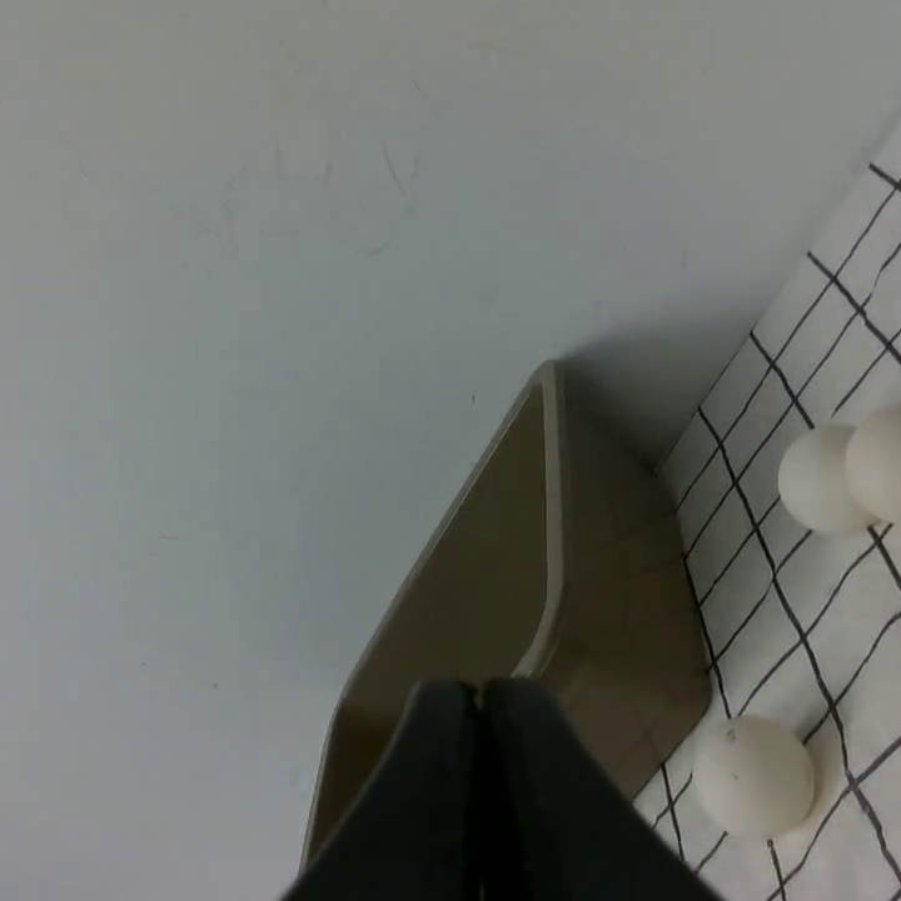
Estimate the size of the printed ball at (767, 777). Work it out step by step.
Actual size ≈ 4.0 cm
Endpoints: (693, 777), (814, 777)
Size in pixels = 814 − 693 = 121 px
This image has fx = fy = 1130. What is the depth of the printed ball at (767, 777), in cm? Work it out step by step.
Depth = focal length × actual size ÷ size in pixels = 1130 × 4.0 ÷ 121 = 37.4 cm
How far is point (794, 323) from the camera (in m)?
0.561
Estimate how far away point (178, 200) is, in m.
0.578
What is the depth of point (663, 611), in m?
0.510
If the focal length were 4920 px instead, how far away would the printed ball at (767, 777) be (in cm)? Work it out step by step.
Depth = focal length × actual size ÷ size in pixels = 4920 × 4.0 ÷ 121 = 162.6 cm
